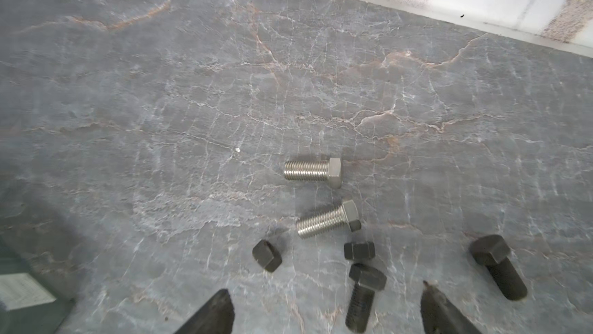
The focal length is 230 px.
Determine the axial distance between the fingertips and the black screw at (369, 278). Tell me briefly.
0.050 m in the pointing direction.
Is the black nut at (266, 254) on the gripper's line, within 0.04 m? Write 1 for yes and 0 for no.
0
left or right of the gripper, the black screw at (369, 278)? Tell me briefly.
I'd say right.
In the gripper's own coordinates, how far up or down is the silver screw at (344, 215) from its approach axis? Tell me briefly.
The gripper should go 0.025 m down.
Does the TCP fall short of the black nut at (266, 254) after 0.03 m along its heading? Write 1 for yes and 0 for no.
1
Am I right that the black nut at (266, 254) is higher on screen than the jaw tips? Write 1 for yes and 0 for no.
1.
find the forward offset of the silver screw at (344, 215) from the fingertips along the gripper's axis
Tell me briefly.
The silver screw at (344, 215): 0.087 m.
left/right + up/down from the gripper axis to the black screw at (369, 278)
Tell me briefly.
You'd move 0.032 m right and 0.048 m down.
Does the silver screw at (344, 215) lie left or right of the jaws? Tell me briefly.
The answer is right.
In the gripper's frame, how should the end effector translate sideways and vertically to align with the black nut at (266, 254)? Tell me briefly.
You'd move 0.042 m left and 0.042 m down.
